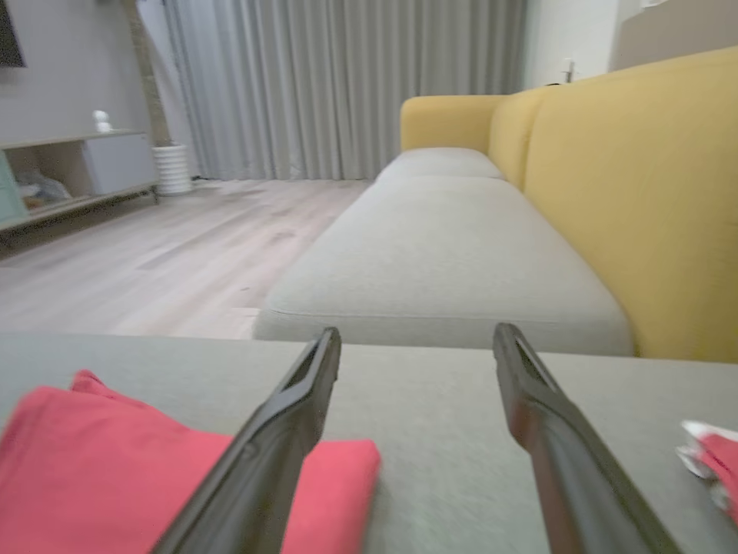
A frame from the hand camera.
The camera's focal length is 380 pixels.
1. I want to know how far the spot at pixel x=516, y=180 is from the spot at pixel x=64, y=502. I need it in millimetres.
Looks like 1555mm.
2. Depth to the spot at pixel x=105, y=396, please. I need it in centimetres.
Roughly 24.6cm.
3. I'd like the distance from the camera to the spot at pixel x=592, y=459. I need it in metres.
The depth is 0.059m.
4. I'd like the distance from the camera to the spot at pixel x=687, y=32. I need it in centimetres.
89.6cm or so.
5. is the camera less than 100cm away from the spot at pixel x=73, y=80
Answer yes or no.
no
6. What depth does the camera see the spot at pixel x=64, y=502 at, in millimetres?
I'd estimate 186mm.
